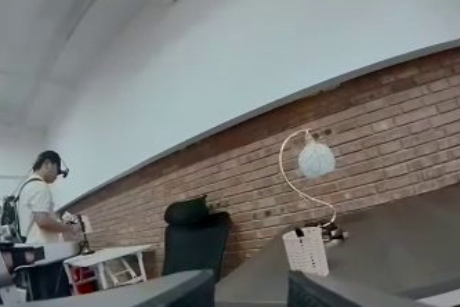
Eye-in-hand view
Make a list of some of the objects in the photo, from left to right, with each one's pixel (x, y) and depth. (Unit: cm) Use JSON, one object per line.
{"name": "white table", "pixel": [100, 260], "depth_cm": 122.4}
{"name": "white plastic basket", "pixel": [305, 253], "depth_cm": 41.0}
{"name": "white round lamp", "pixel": [315, 159], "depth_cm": 70.8}

